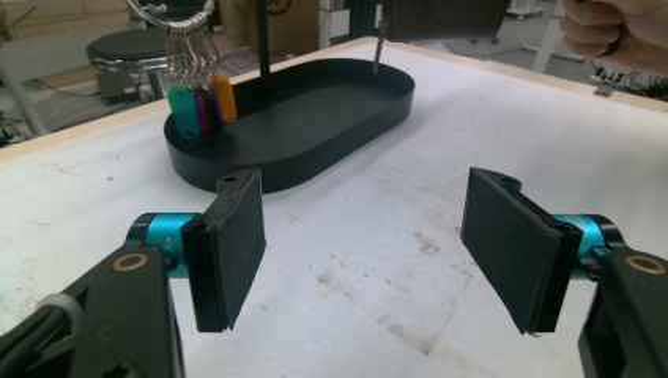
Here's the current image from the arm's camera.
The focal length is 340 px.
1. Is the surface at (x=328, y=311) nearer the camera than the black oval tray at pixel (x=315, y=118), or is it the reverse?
The surface at (x=328, y=311).
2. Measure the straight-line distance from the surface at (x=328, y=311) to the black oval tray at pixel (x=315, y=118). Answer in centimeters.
24.0 cm.
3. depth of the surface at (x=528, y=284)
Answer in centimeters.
7.8 cm.
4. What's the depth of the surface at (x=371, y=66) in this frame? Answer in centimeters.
45.4 cm.
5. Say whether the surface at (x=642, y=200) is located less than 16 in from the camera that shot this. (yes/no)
Yes.
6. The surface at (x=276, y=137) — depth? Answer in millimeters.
344 mm.
